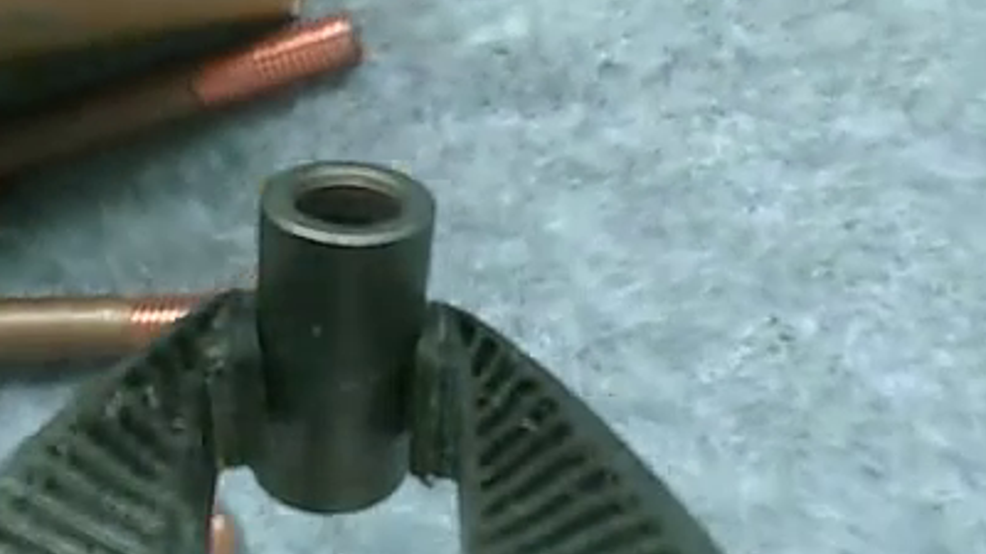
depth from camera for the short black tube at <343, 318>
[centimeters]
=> 11.2 centimeters
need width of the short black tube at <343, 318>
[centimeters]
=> 1.7 centimeters
